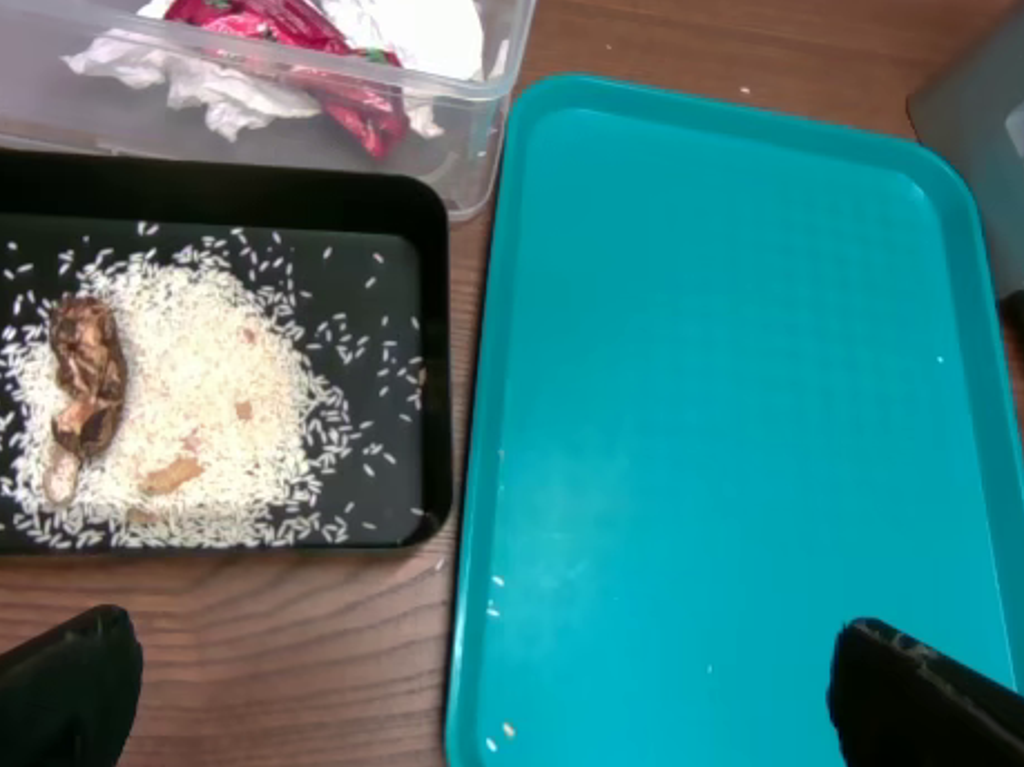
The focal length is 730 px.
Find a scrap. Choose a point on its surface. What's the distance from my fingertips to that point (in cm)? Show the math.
Where the fingertips would meet: at (480, 645), depth ≈ 9.5 cm
Scrap: at (81, 389), depth ≈ 31.9 cm
Forward = object depth - fingertip depth = 31.9 - 9.5 = 22.4 cm
Right of the fingertips ≈ -17.9 cm
Down from the fingertips ≈ -3.4 cm
Straight-line distance = sqrt(forward^2 + right^2 + down^2) = sqrt(22.4^2 + (-17.9)^2 + (-3.4)^2) = 28.9 cm
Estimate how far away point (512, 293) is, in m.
0.392
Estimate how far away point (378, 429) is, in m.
0.354
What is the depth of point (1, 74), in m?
0.363
